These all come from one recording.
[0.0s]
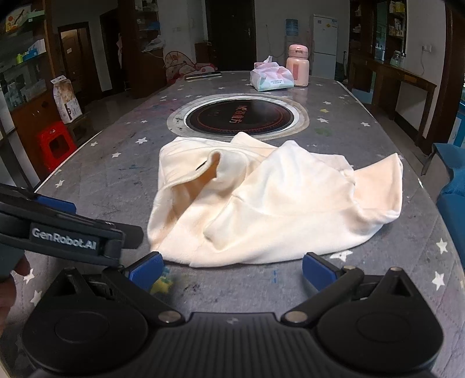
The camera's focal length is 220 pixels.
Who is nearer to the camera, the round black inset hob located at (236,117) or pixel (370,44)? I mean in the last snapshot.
round black inset hob located at (236,117)
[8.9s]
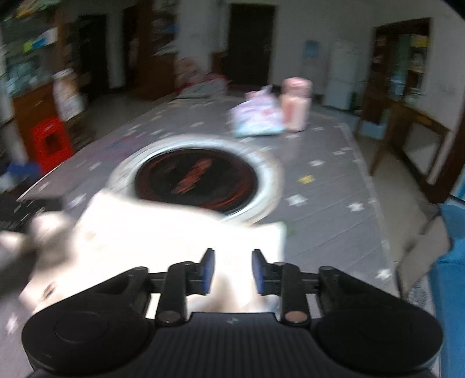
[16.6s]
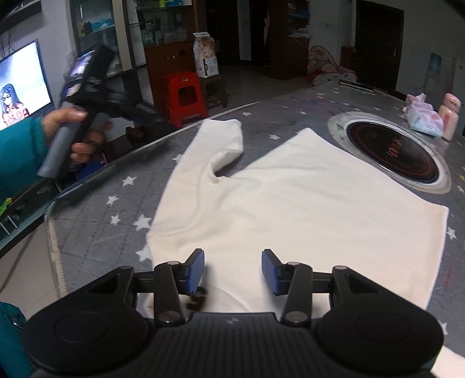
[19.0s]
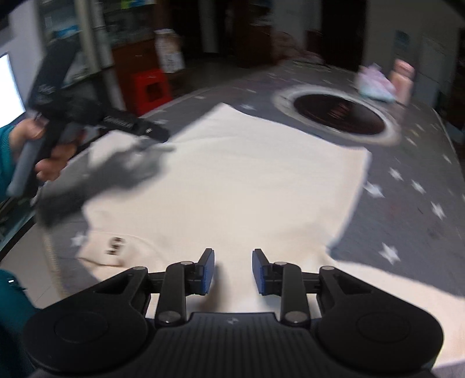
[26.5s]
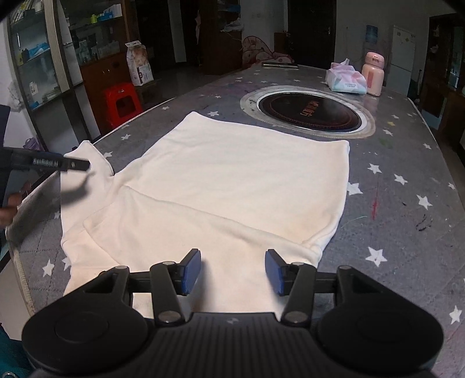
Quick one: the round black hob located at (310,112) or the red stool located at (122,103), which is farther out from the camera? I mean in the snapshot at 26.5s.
red stool
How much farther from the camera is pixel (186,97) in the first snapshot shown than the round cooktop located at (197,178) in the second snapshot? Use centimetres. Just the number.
21.6
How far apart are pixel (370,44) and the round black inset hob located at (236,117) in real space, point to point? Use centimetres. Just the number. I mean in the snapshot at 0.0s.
448.7
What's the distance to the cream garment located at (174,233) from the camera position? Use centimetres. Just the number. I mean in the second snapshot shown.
27.6
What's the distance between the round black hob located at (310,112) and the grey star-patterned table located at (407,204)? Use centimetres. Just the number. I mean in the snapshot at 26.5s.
29.5
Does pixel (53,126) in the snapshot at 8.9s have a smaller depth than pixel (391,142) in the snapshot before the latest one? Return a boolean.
false
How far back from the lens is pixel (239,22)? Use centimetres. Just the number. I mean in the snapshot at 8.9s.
342.4
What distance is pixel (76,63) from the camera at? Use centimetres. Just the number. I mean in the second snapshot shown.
280.0
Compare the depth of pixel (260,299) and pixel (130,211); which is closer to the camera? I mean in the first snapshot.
pixel (260,299)
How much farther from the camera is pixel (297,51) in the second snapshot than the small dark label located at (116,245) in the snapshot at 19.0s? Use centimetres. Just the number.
337.9
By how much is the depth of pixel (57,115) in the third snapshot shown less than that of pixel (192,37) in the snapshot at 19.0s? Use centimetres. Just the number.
352.9
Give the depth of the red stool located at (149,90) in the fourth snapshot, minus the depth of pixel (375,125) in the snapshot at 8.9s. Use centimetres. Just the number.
-151.3
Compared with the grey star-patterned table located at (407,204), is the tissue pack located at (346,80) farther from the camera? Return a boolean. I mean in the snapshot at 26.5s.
true
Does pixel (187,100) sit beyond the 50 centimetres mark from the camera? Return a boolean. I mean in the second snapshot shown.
true
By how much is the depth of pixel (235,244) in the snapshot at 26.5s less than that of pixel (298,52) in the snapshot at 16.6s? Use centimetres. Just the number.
295.9
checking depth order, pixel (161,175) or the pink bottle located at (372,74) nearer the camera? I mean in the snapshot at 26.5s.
pixel (161,175)
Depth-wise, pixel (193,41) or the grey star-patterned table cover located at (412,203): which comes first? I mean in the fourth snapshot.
grey star-patterned table cover located at (412,203)
